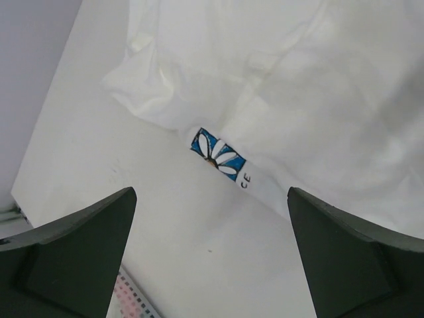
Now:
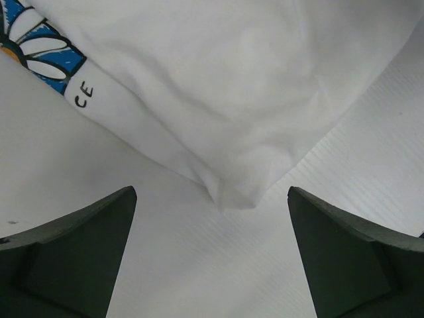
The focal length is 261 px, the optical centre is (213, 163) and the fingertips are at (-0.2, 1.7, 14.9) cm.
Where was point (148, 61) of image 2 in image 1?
[280, 161]
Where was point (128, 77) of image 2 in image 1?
[269, 170]
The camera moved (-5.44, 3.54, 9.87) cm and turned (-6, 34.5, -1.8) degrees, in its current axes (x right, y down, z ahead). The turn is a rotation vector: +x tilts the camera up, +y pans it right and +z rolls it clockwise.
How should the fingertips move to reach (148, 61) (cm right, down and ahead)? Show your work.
Same point in image 1: (280, 161)
Lens distortion: small
Corrected for the turn = (280, 161) rotated by (6, -34.5, 1.8) degrees = (118, 132)
Parallax in y = 132 - 61 = 71 px
Pixels from centre = 132 - 163 = -31 px
Depth = (focal length * move down - pixels from centre * move ahead) / parallax = (261 * 3.54 - (-31) * 9.87) / 71 = (923.94 - (-305.97)) / 71 = 1229.91 / 71 = 17.3 cm
Right of the camera = (x - centre x) * depth / focal length = (148 - 213) * 17.3 / 261 = -4.3 cm
Down from the camera = (y - centre y) * depth / focal length = (61 - 163) * 17.3 / 261 = -6.8 cm
Offset = (right, down, depth) - fingertips = (-4.3, -6.8, 17.3) - (-0.2, 1.7, 14.9) = (-4.1, -8.5, 2.4) cm
Between the fingers? no
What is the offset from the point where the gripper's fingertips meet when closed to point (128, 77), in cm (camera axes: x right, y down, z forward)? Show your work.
Same point in image 1: (269, 170)
Lens distortion: small
Corrected for the turn = (269, 170) rotated by (6, -34.5, 1.8) degrees = (105, 141)
Parallax in y = 141 - 77 = 64 px
Pixels from centre = 141 - 163 = -22 px
Depth = (focal length * move down - pixels from centre * move ahead) / parallax = (261 * 3.54 - (-22) * 9.87) / 64 = (923.94 - (-217.14)) / 64 = 1141.08 / 64 = 17.8 cm
Right of the camera = (x - centre x) * depth / focal length = (128 - 213) * 17.8 / 261 = -5.8 cm
Down from the camera = (y - centre y) * depth / focal length = (77 - 163) * 17.8 / 261 = -5.9 cm
Offset = (right, down, depth) - fingertips = (-5.8, -5.9, 17.8) - (-0.2, 1.7, 14.9) = (-5.6, -7.6, 2.9) cm
Between the fingers? no
